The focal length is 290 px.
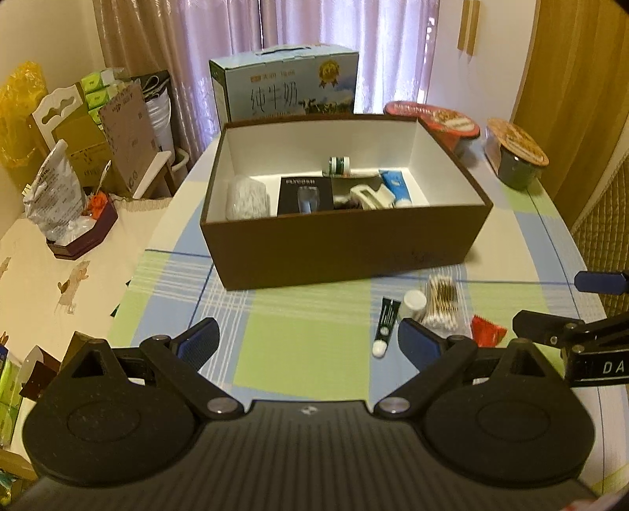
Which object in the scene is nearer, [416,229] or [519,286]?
[416,229]

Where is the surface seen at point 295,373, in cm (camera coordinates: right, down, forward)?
(-1.4, 13.3, 29.8)

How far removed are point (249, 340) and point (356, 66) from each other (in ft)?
1.744

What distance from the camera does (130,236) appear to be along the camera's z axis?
816mm

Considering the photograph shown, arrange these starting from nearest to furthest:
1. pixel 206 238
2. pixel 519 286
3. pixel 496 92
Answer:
pixel 206 238 → pixel 519 286 → pixel 496 92

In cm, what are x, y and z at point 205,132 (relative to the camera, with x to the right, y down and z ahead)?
(-59.3, -67.1, 150.7)

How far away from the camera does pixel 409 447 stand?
0.149ft

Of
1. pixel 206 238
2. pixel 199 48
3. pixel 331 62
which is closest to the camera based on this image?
pixel 206 238

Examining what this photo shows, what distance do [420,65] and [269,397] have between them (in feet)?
4.845

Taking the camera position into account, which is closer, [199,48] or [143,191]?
[143,191]

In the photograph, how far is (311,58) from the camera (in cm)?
44.7

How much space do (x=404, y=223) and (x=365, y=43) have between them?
124.7cm

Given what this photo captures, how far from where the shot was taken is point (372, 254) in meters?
0.344

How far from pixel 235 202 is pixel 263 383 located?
258mm

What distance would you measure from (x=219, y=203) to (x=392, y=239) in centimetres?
22.4

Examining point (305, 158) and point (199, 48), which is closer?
point (305, 158)

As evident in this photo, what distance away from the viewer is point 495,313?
1.101 ft

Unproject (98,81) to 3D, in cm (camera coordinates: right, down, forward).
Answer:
(-91.9, -73.7, 86.6)

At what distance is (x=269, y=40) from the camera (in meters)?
1.135

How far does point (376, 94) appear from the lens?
1307mm

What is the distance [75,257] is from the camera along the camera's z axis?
29.42 inches

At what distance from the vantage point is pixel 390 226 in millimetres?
310

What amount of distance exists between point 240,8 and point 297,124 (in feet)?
3.705
